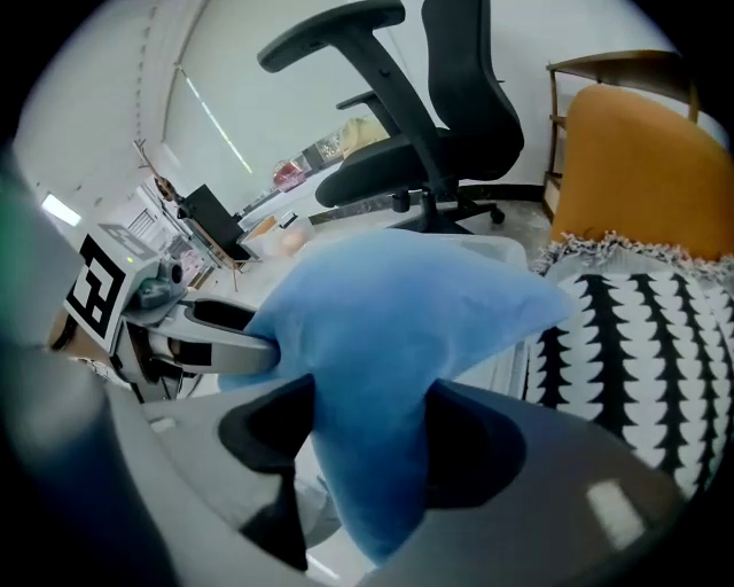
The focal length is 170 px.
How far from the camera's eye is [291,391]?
0.210ft

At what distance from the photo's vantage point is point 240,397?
5.1 centimetres

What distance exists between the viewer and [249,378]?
0.384 ft
